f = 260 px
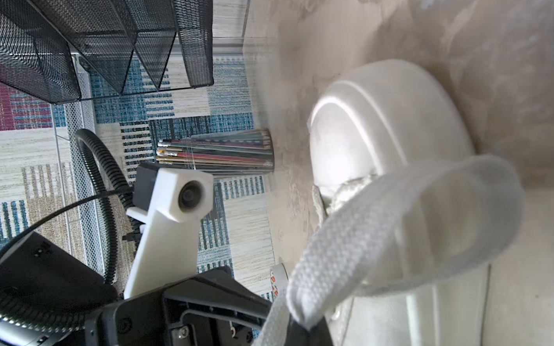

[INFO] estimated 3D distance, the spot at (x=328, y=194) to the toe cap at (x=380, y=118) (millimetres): 47
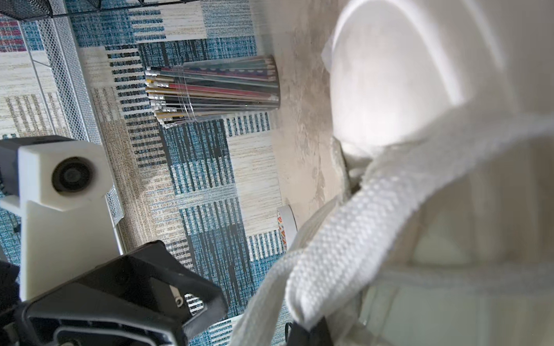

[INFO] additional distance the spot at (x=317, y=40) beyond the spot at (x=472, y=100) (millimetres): 186
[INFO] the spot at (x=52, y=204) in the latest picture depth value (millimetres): 155
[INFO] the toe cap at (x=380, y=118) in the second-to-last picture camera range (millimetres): 101
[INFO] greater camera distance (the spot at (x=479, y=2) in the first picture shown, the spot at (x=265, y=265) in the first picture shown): spot at (x=265, y=265) in the first picture shown
